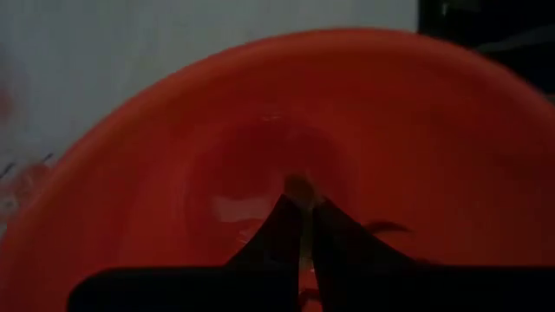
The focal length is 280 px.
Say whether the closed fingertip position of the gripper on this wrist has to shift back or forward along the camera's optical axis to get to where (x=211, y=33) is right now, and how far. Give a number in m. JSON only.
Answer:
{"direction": "forward", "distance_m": 0.037}

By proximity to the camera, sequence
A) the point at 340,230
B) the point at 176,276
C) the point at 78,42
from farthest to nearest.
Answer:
1. the point at 78,42
2. the point at 340,230
3. the point at 176,276

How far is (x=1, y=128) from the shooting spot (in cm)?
13.8

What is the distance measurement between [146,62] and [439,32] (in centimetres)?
16.9

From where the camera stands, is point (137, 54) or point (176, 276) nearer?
point (176, 276)

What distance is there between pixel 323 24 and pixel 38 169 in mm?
170

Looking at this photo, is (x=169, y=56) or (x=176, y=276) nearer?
(x=176, y=276)

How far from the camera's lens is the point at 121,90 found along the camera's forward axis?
0.145 meters

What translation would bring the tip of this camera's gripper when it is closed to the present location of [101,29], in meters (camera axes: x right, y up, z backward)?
(-0.099, 0.084, -0.029)

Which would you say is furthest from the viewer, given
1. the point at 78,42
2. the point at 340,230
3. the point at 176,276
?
the point at 78,42

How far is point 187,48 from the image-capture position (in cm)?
14.6

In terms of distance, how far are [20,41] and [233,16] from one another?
0.103 m

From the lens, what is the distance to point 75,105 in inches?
5.60

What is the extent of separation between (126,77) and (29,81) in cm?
4.5

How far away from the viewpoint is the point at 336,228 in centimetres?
7.4

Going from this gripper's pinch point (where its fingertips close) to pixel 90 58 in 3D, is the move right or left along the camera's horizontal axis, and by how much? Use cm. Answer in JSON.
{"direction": "left", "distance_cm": 10.5}

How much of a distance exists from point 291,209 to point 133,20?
0.127 metres

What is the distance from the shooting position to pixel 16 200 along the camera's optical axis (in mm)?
144

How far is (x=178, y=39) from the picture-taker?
14.5 centimetres

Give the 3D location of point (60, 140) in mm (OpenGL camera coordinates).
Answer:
(-113, 9, -144)

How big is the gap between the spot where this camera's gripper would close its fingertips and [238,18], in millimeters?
105

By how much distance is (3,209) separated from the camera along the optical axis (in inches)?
5.64

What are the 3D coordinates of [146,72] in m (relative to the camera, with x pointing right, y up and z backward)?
(-0.069, 0.045, -0.145)

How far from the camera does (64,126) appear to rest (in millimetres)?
143

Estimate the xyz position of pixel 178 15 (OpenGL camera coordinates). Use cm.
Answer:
(-5.2, 7.4, -14.3)

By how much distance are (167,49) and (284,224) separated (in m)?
0.117

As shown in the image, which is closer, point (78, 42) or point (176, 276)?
point (176, 276)
